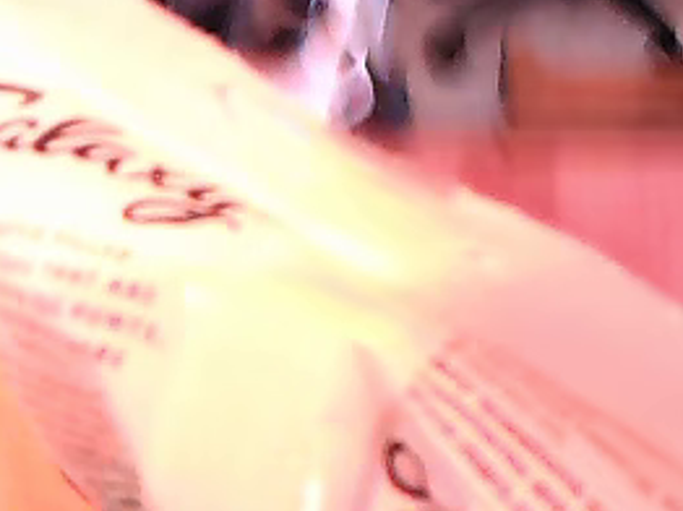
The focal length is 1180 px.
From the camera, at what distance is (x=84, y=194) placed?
0.326 ft

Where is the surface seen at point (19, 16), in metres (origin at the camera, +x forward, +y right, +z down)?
(0.112, -0.031, -0.023)

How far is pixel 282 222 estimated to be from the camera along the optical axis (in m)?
0.099

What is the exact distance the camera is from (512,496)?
0.088m

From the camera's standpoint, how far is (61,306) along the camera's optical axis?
0.096 meters

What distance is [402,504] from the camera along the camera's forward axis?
0.089 m

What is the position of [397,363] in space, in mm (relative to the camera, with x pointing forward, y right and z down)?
(92, 4, 8)

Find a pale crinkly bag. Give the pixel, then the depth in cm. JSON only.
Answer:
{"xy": [295, 350], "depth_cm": 9.2}

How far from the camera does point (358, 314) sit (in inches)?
3.73

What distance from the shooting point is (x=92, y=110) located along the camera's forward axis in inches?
4.12

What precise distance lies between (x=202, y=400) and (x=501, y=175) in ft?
1.548

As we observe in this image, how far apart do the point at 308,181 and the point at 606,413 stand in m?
0.032

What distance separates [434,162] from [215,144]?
18.36 inches

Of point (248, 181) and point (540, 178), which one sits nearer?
point (248, 181)

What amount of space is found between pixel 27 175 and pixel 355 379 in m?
0.034

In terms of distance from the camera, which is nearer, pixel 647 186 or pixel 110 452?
pixel 110 452

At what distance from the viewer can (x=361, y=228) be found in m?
0.100
